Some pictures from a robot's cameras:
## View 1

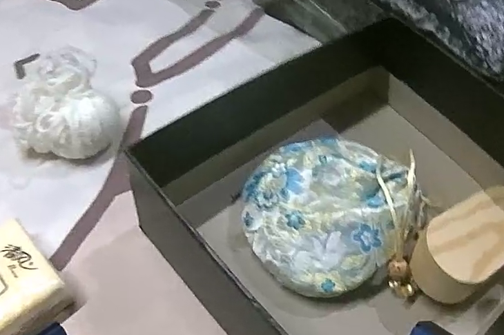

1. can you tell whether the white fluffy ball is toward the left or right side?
Left.
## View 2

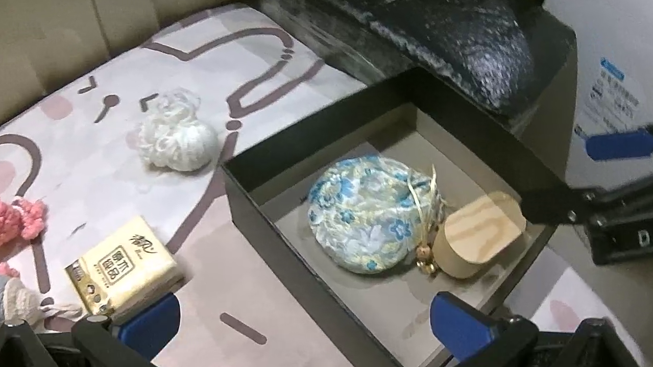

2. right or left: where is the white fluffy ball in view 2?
Left.
